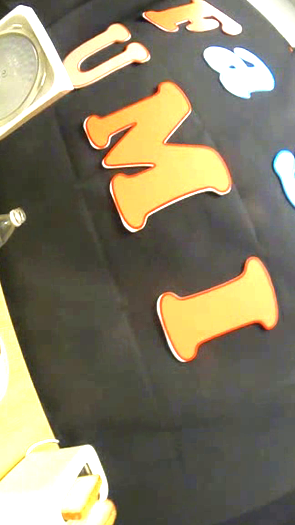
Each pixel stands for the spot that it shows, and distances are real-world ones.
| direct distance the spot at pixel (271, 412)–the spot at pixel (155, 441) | 331 mm. |
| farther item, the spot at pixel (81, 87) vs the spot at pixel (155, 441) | The spot at pixel (81, 87). |
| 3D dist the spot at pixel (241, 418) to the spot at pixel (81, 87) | 1005 mm. |
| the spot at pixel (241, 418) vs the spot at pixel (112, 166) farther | The spot at pixel (112, 166). |
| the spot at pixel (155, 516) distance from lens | 540 mm. |
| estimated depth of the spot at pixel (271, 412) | 577 mm. |
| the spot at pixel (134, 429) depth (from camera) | 599 mm. |
